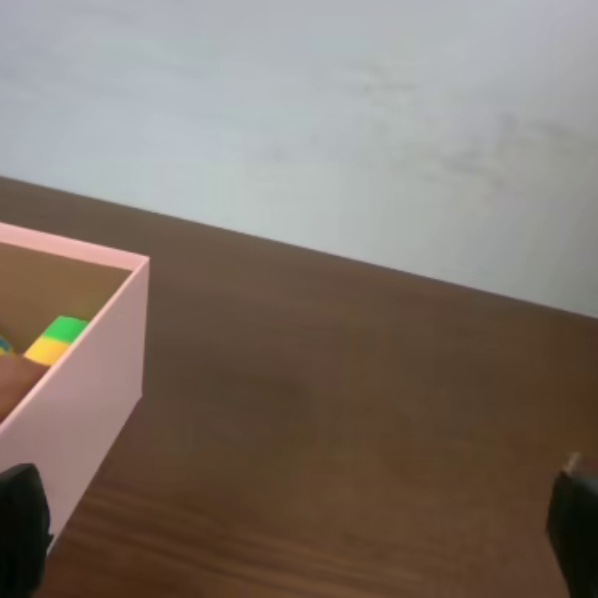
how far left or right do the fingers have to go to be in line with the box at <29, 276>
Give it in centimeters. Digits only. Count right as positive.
-16.8

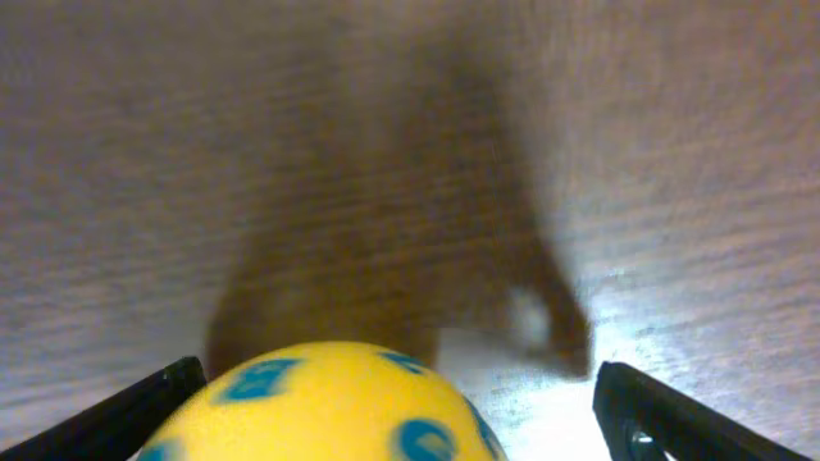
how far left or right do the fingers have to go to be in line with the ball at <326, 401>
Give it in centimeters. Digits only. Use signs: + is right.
-1.1

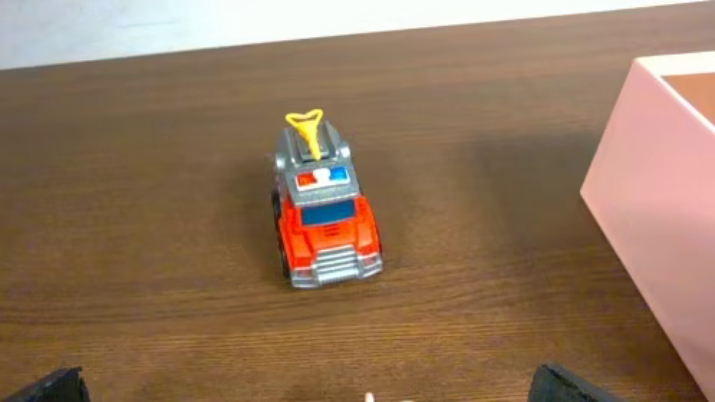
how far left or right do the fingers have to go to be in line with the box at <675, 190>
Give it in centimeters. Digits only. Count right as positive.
18.7

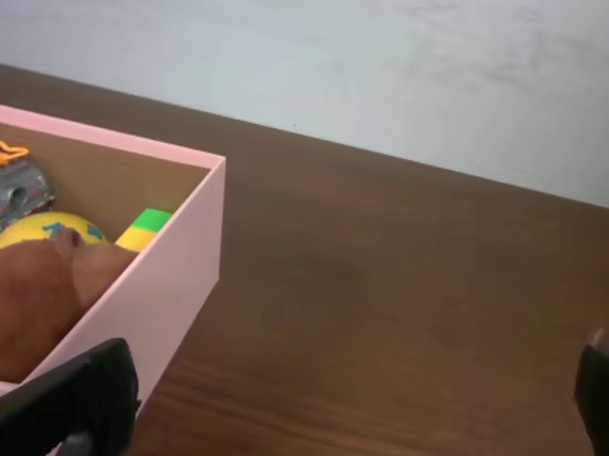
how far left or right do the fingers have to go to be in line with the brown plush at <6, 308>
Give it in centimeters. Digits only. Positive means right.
-15.2

